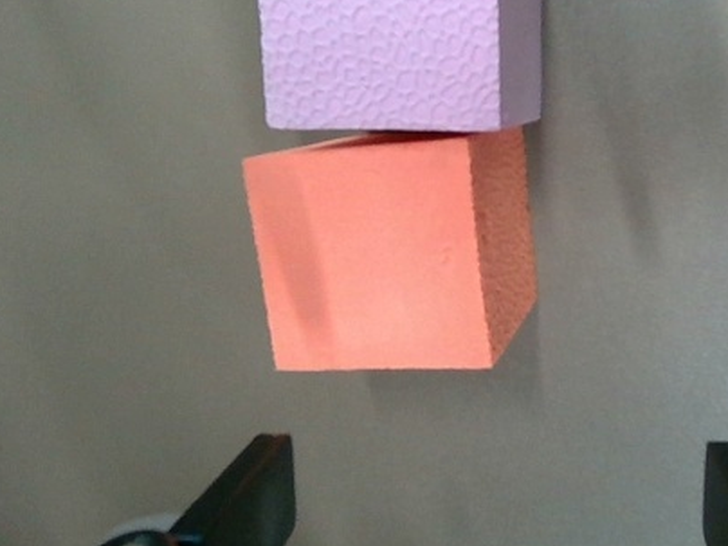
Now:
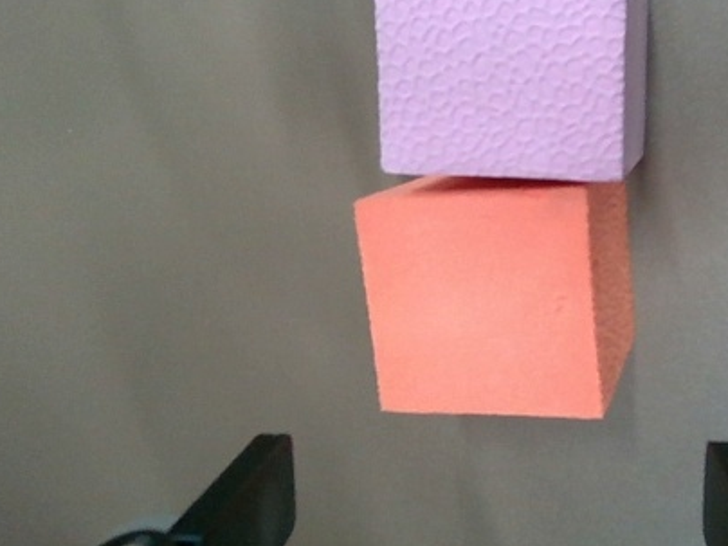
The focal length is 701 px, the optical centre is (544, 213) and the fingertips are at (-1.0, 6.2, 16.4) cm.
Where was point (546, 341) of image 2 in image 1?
[434, 293]
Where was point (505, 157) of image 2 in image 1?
[387, 110]
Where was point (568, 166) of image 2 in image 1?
[448, 117]
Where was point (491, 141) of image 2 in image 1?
[373, 94]
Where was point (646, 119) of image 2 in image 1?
[542, 83]
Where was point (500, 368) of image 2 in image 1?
[390, 322]
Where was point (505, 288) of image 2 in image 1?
[392, 242]
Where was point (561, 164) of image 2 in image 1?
[441, 115]
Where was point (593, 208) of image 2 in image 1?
[478, 160]
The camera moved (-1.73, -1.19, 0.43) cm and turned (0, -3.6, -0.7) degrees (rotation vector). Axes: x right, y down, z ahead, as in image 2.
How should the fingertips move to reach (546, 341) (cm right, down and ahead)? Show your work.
In image 1: (434, 293)
Lens distortion: small
Without the rotation = (434, 293) rotated by (0, 3.6, 0.7) degrees = (478, 291)
Parallax in x = 478 − 546 = -68 px
Pixels from centre = 478 − 544 = -66 px
Depth = (focal length × move right − pixels from centre × move ahead) / parallax = (701 × (-1.73) − (-66) × 0.43) / (-68) = (-1212.73 − (-28.38)) / (-68) = -1184.35 / (-68) = 17.4 cm
Right of the camera = (x − centre x) × depth / focal length = (546 − 544) × 17.4 / 701 = 0.0 cm
Down from the camera = (y − centre y) × depth / focal length = (341 − 213) × 17.4 / 701 = 3.2 cm
Offset = (right, down, depth) − fingertips = (0.0, 3.2, 17.4) − (-1.0, 6.2, 16.4) = (1.0, -3.0, 1.0) cm
Would closing now pinch that exact spot? no
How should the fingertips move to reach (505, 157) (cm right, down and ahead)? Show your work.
In image 1: (387, 110)
Lens distortion: small
Without the rotation = (387, 110) rotated by (0, 3.6, 0.7) degrees = (434, 110)
Parallax in x = 434 − 505 = -71 px
Pixels from centre = 434 − 544 = -110 px
Depth = (focal length × move right − pixels from centre × move ahead) / parallax = (701 × (-1.73) − (-110) × 0.43) / (-71) = (-1212.73 − (-47.3)) / (-71) = -1165.43 / (-71) = 16.4 cm
Right of the camera = (x − centre x) × depth / focal length = (505 − 544) × 16.4 / 701 = -0.9 cm
Down from the camera = (y − centre y) × depth / focal length = (157 − 213) × 16.4 / 701 = -1.3 cm
Offset = (right, down, depth) − fingertips = (-0.9, -1.3, 16.4) − (-1.0, 6.2, 16.4) = (0.1, -7.5, 0.0) cm
Would closing now pinch that exact spot? no
